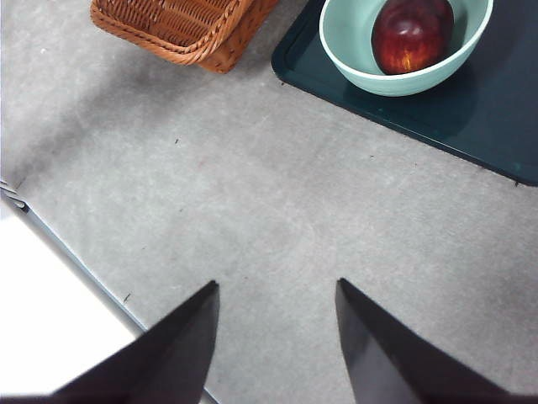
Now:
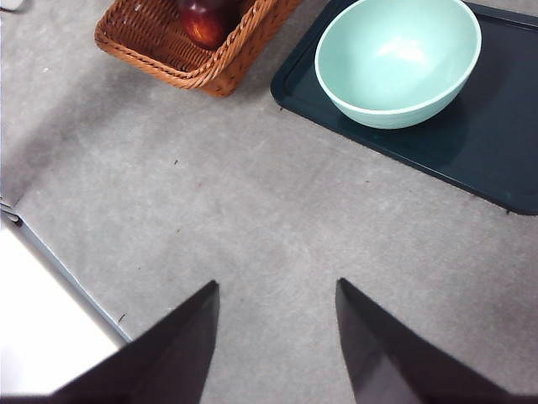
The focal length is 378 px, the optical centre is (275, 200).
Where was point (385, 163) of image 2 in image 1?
[390, 137]
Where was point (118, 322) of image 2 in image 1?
[124, 302]
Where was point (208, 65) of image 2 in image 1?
[206, 38]
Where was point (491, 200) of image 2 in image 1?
[499, 172]
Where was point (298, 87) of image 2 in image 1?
[300, 60]
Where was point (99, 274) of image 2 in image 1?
[103, 255]
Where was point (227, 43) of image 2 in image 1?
[225, 15]
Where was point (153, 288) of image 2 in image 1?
[157, 267]
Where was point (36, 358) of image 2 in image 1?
[44, 338]
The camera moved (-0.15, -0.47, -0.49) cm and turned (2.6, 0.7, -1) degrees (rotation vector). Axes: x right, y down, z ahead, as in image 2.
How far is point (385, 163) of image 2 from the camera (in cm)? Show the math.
In image 1: (390, 137)
Lens distortion: small
With the camera's turn undone = (390, 137) rotated by (-2.6, -0.7, 1) degrees = (385, 157)
Disparity in y = 157 - 163 = -6 px, too small to triangulate
Depth ≈ 31.9 cm
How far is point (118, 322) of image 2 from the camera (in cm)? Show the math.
In image 1: (124, 302)
Lens distortion: small
With the camera's turn undone = (124, 302) rotated by (-2.6, -0.7, 1) degrees = (115, 318)
Disparity in y = 318 - 322 = -4 px, too small to triangulate
Depth ≈ 34.2 cm
